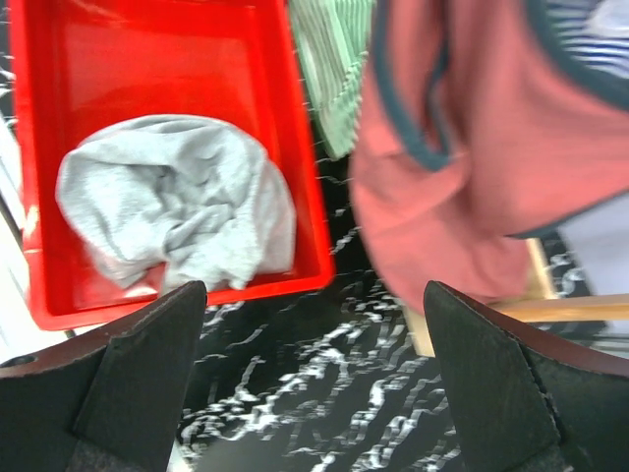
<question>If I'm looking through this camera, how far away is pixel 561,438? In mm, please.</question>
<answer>Roughly 66 millimetres.</answer>
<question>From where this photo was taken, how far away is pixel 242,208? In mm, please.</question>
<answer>About 393 millimetres.</answer>
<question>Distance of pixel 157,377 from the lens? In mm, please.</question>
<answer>That's 104 millimetres.</answer>
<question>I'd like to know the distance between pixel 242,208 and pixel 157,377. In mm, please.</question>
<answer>The distance is about 299 millimetres.</answer>
